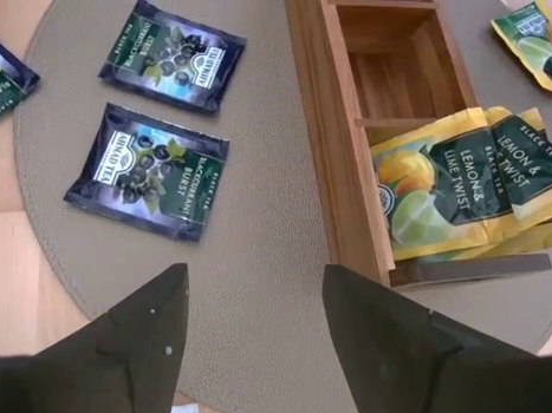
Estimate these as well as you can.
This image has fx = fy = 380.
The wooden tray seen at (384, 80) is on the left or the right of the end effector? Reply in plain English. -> In the photo, the wooden tray seen at (384, 80) is found to the right of the gripper.
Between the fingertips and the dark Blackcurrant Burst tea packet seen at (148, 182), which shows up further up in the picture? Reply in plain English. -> The dark Blackcurrant Burst tea packet seen at (148, 182) is further up in the picture.
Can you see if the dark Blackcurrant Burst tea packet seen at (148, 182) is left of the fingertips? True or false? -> True
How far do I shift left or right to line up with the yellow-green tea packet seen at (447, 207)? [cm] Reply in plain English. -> The horizontal offset in the image from the tool tip to the yellow-green tea packet seen at (447, 207) is 10 cm right.
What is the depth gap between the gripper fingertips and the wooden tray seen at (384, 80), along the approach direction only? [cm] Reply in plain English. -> Along where the gripper points, the separation between its tips and the wooden tray seen at (384, 80) is 17 cm.
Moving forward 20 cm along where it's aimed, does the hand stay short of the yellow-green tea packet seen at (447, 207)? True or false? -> False
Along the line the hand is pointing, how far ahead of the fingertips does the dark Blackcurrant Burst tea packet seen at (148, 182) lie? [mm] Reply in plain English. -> Projected onto the approach axis, the distance from the fingertips to the dark Blackcurrant Burst tea packet seen at (148, 182) comes to 110 mm.
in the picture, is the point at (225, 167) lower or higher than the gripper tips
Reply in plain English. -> The point at (225, 167) is higher in the picture.
